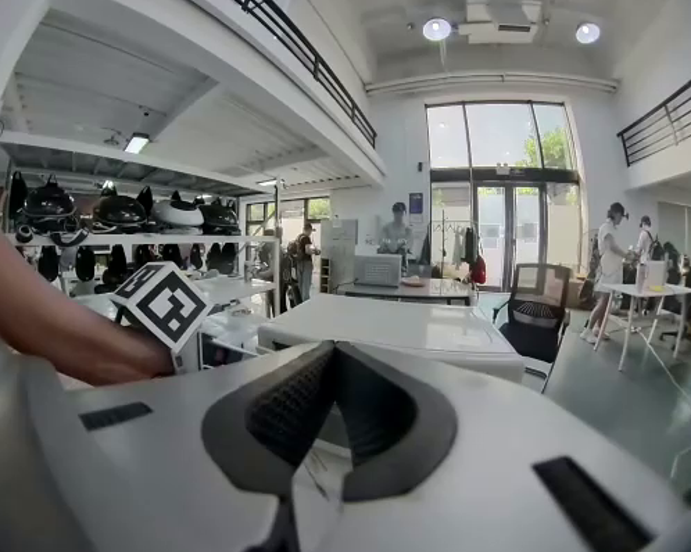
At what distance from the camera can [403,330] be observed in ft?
1.194

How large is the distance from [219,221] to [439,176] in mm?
4541

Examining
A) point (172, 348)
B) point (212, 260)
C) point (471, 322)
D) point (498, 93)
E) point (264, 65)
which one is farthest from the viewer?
point (498, 93)

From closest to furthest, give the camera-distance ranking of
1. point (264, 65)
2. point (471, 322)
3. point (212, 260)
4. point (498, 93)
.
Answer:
point (471, 322) → point (264, 65) → point (212, 260) → point (498, 93)

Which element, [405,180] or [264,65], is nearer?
[264,65]

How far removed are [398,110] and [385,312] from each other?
5.528m

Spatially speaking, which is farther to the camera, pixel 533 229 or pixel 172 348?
pixel 533 229

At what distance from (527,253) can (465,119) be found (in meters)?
3.343

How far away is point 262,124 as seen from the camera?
7.275ft

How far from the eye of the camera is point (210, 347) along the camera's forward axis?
21.9cm

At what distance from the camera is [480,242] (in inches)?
161.97

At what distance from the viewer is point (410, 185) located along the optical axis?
4.283m

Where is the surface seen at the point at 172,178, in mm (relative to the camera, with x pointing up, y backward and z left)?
(669, -1142, 1269)

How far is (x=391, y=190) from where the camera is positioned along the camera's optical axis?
4455 millimetres

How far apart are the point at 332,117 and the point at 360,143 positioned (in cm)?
89.5

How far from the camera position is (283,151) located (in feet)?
10.477

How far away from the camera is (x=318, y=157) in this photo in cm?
302.9

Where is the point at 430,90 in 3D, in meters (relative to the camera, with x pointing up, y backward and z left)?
(4.324, -3.612, -2.115)

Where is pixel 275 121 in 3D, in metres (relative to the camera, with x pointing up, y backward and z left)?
(2.008, -2.196, 0.928)

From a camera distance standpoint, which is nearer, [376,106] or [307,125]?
[307,125]

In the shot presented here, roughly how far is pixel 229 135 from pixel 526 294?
410.4 cm

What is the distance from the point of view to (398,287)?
1846 mm

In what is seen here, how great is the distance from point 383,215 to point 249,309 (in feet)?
11.794
